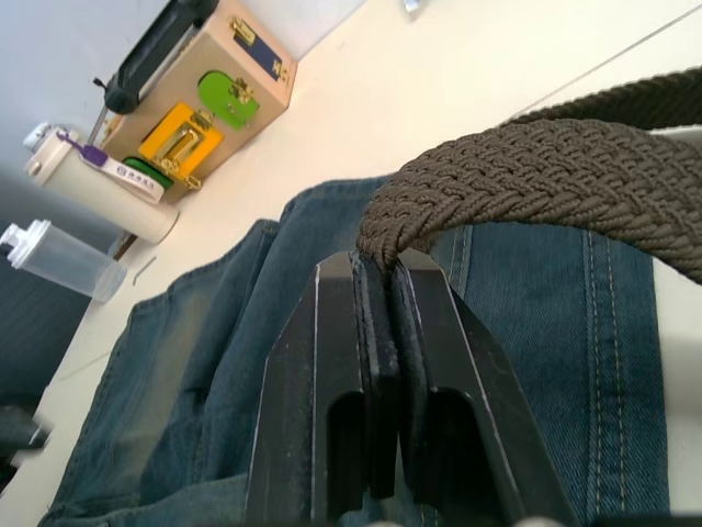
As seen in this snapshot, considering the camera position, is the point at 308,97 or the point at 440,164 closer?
the point at 440,164

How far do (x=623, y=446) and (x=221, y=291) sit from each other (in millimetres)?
327

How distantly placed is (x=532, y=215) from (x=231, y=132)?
22.06 inches

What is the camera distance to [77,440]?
43.5cm

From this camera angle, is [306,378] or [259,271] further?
[259,271]

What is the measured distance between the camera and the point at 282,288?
0.305 m

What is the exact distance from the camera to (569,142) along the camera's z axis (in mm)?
76

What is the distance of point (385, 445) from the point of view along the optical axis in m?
0.061

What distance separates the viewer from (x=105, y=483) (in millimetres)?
360

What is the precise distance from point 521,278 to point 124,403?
1.335 ft

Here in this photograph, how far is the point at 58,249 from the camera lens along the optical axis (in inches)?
24.18

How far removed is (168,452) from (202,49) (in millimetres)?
444

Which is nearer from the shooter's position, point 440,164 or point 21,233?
point 440,164

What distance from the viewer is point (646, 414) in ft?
0.438

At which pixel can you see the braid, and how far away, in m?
[527,175], 0.075 m

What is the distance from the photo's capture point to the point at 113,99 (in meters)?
0.526

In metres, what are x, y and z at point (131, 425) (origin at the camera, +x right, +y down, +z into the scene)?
(-0.200, 0.161, 0.384)

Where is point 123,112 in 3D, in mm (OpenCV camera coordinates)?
(-289, -181, 540)
